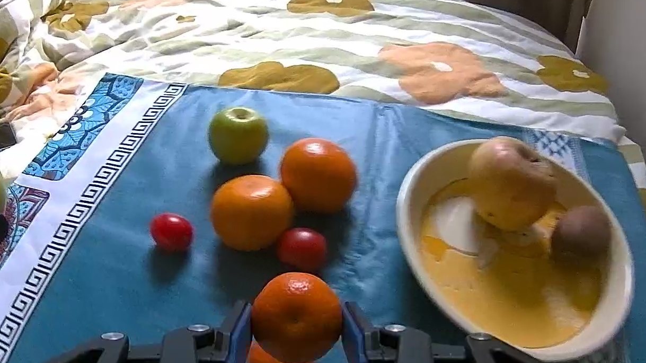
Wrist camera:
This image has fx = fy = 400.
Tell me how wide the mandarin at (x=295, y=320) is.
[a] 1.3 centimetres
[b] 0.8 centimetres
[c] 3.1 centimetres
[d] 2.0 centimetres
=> c
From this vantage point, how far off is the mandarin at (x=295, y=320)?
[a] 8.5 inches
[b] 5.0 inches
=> b
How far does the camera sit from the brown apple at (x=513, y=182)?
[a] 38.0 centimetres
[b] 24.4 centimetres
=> b
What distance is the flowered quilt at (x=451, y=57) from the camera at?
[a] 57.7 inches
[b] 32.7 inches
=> b
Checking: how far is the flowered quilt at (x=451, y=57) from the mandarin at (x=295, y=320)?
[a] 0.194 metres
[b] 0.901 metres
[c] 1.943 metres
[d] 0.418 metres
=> b
